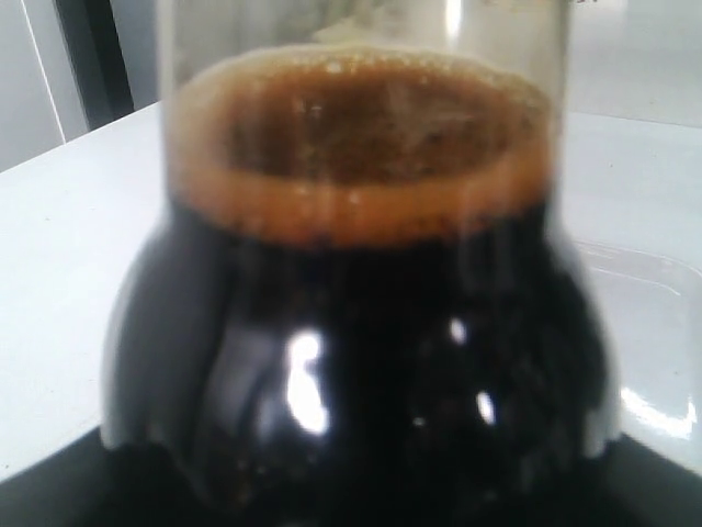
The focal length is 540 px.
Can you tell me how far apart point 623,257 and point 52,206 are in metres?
0.411

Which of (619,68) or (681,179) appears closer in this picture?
(681,179)

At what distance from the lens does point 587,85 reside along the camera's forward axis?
0.639 metres

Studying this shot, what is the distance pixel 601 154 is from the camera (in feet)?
1.545

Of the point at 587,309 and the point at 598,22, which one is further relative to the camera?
the point at 598,22

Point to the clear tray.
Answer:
(647, 331)

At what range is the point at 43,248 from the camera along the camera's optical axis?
0.374 meters

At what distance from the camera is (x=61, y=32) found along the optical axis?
0.870 m

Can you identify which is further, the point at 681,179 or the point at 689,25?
the point at 689,25

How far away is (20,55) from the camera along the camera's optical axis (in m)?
0.829

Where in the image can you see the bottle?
(351, 331)

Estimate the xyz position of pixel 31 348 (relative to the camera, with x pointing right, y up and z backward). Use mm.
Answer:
(-174, -60, -298)

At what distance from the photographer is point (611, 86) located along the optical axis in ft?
2.083

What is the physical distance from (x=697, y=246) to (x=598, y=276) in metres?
0.072

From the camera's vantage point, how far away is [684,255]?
345 millimetres

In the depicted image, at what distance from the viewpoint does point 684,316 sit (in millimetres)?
305

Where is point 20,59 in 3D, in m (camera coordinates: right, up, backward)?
(-0.501, 0.273, -0.832)

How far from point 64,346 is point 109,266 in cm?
7.1

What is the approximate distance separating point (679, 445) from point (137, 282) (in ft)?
0.985
